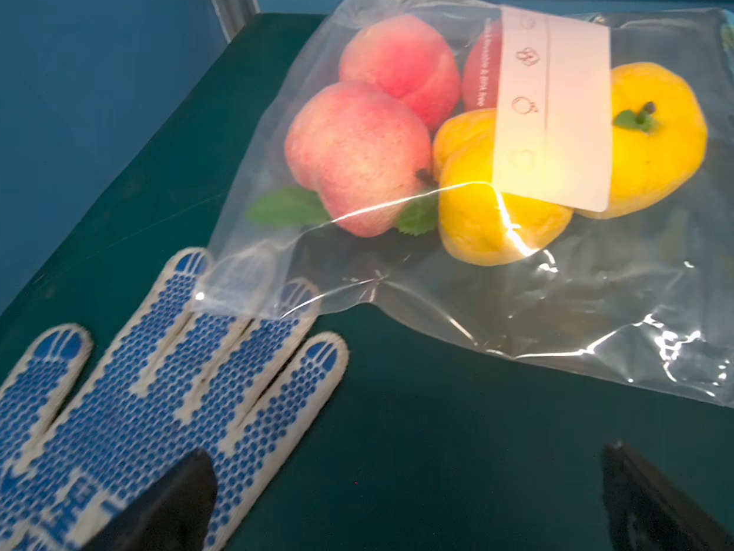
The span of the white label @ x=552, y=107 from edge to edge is 2 inches.
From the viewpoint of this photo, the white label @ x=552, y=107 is 6 inches away.
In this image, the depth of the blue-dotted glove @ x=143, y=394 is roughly 7 inches.
